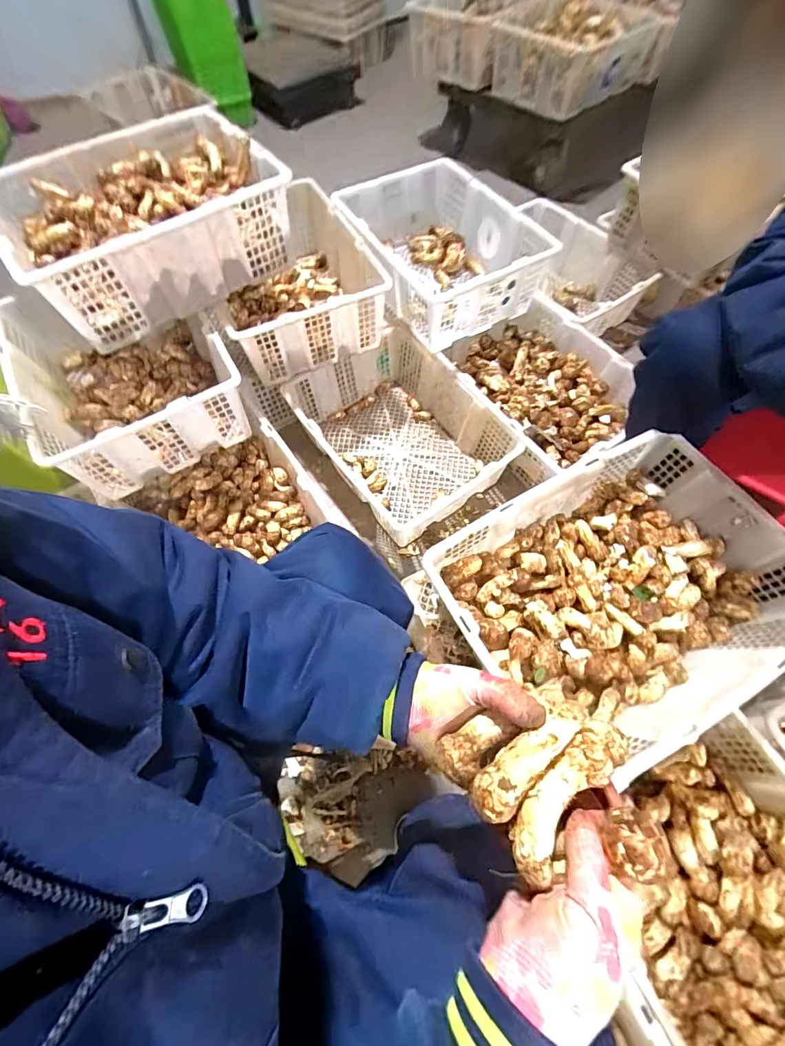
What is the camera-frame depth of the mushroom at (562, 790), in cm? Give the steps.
Edge pixels: (610, 724), (521, 878)
Actual size across the view ≈ 11.1 cm
Size in the image = √((610 - 521)² + (878 - 724)²) = 178 px
Focal length ≈ 400 px
Depth = focal length · actual size / size in the image = 400 · 11.1 / 178 = 24.9 cm
